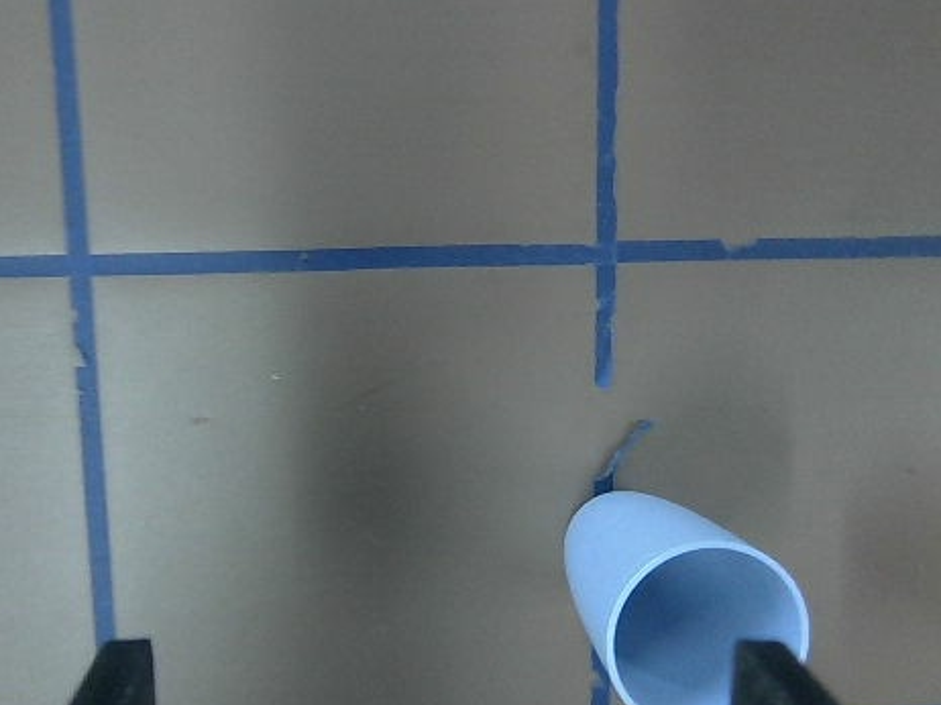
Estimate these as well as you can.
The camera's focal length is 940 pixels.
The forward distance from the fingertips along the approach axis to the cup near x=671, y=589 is 27 centimeters.
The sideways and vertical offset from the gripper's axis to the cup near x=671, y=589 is 13 centimeters to the right and 10 centimeters down.
